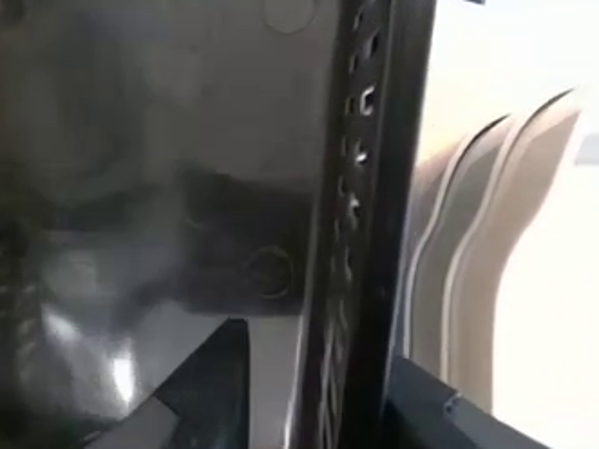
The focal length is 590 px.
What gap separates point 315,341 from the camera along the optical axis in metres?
0.16

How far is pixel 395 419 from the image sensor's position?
0.235 ft

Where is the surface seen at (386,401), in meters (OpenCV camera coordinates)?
(0.011, 0.022, 0.075)

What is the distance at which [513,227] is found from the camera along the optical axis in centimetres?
15.3

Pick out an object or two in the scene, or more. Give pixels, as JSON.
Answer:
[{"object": "black slatted plastic basket", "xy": [140, 196]}]

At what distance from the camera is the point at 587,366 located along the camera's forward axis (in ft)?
0.81

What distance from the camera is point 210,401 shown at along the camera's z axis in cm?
7.0

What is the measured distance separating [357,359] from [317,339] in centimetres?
8.2

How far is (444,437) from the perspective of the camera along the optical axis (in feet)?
0.21

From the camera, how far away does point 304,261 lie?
16.0 centimetres

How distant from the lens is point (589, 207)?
24.7cm

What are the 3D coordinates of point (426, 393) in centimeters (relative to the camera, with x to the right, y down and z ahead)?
(1.6, 2.1, 7.6)

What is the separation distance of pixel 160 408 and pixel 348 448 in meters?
0.03
